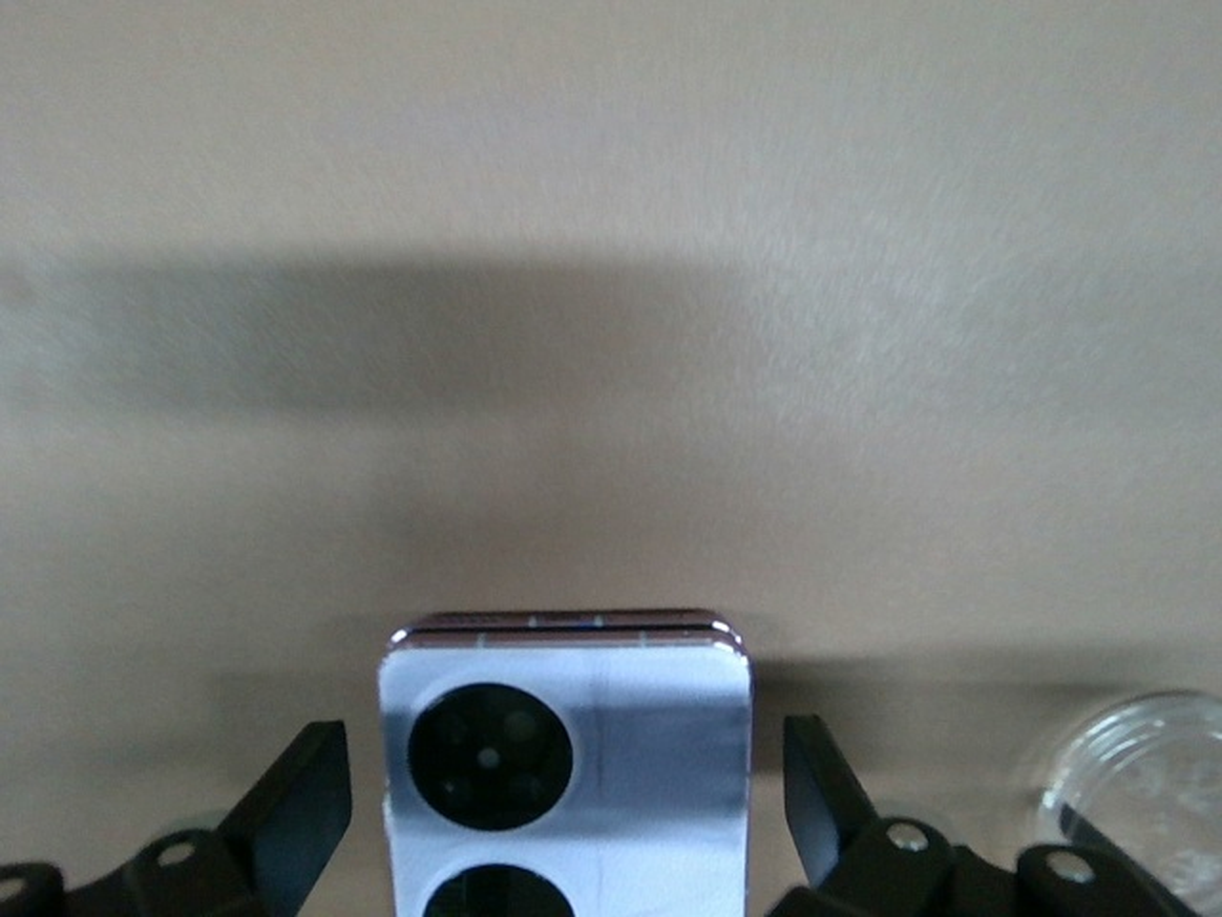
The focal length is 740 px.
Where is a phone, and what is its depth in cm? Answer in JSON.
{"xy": [569, 746], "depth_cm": 14.7}
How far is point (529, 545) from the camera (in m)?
0.153
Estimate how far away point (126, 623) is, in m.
0.157
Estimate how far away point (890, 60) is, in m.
0.137
